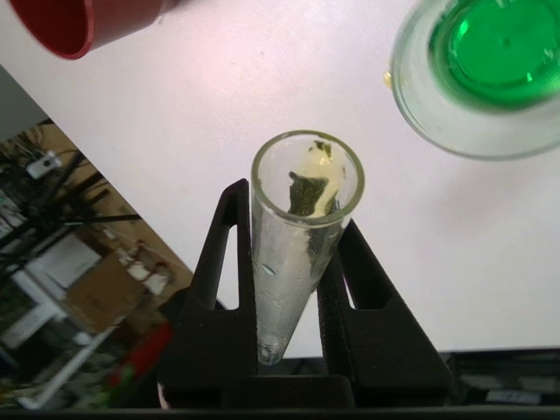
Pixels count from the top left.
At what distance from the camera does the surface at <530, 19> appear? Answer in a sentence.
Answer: In camera coordinates, the surface at <530, 19> has a depth of 7.3 in.
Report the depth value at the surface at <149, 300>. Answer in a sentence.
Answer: Seen from the camera, the surface at <149, 300> lies at a depth of 102.3 in.
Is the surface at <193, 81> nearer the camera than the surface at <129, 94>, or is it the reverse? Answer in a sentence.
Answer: Of the surface at <129, 94> and the surface at <193, 81>, the one nearer the lens is the surface at <193, 81>.
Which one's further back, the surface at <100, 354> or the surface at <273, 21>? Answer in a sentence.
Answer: Depth comparison of the surface at <100, 354> and the surface at <273, 21>: the farther is the surface at <100, 354>.
